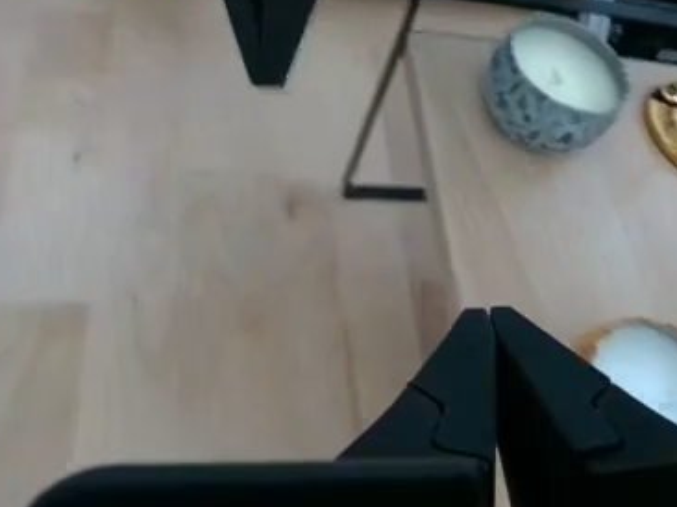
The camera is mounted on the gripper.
(1) Depth of the candle cup seen at (x=555, y=80) from the viewer?
(A) 25.5 centimeters
(B) 12.7 centimeters
Solution: (A)
(2) Tell me how wide the candle cup seen at (x=555, y=80) is.
(A) 3.1 centimeters
(B) 0.9 centimeters
(C) 1.7 centimeters
(D) 5.7 centimeters
Solution: (D)
